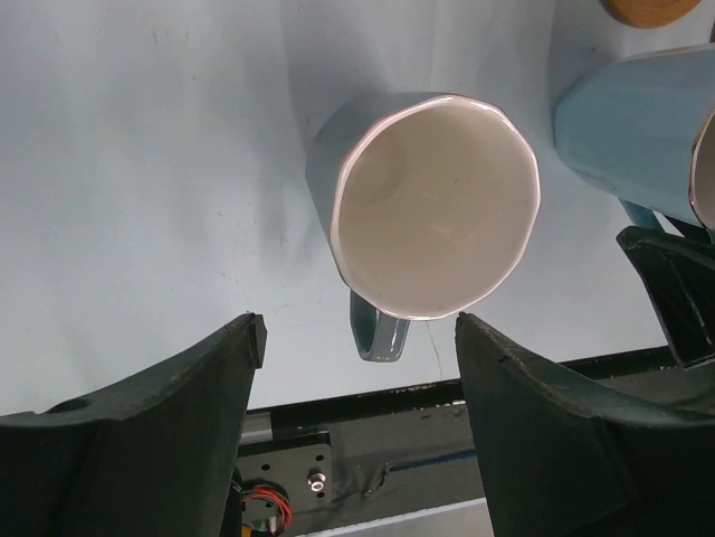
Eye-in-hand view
nearest to cam (point 401,473|the blue mug @ 620,124) = The blue mug @ 620,124
lens-to-grey mug @ 436,201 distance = 9 in
Euclidean the blue mug @ 620,124–the grey mug @ 436,201 = 4 in
point 64,168 depth (from camera) = 9 in
measured depth of point 678,126 = 7 in
point 341,243 z-depth = 6 in
distance point 401,473 to point 64,168 = 13 in
point 692,299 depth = 9 in
